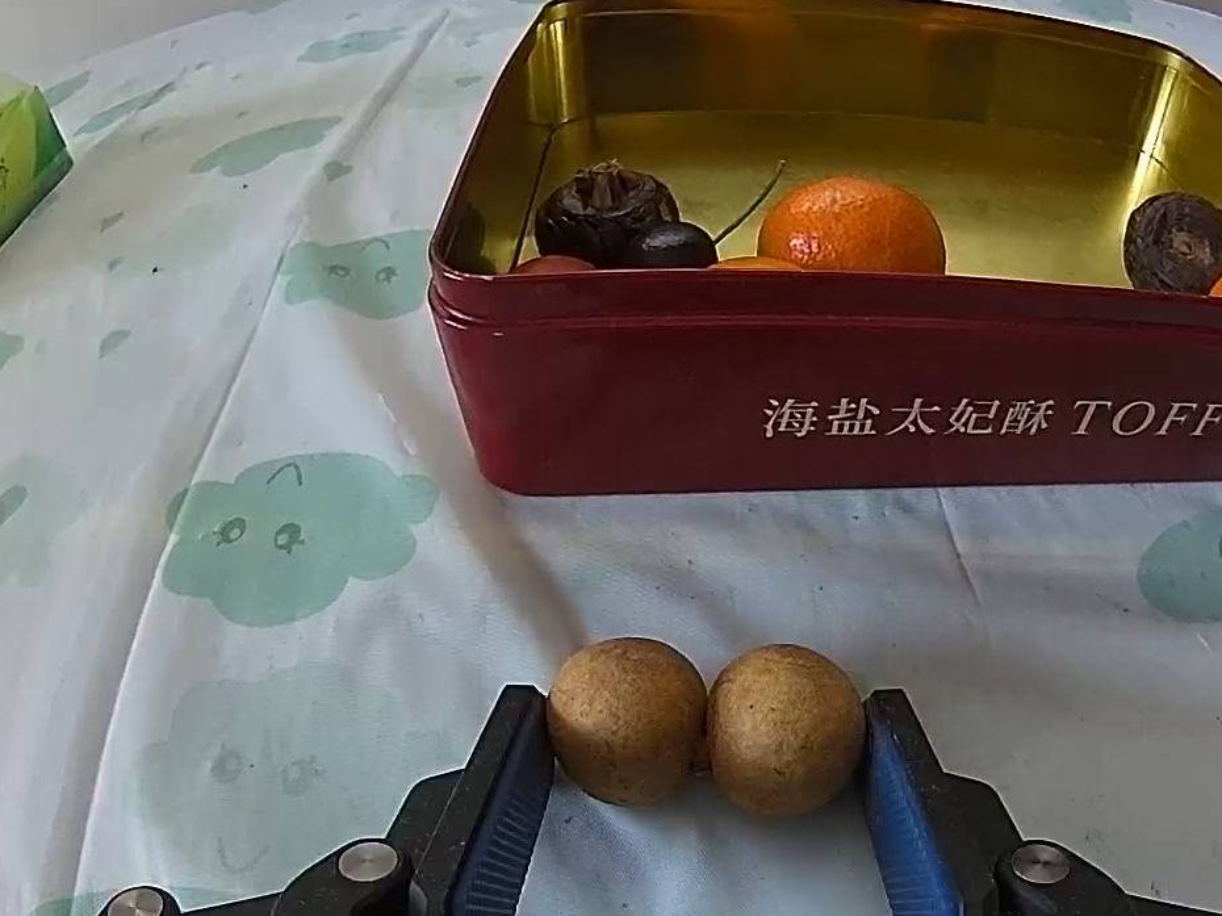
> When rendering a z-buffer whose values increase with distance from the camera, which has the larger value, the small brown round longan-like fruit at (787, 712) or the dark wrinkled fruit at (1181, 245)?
The dark wrinkled fruit
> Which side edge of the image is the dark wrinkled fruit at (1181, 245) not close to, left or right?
Left
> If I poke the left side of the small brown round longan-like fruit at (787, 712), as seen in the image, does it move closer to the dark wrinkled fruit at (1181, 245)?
Yes
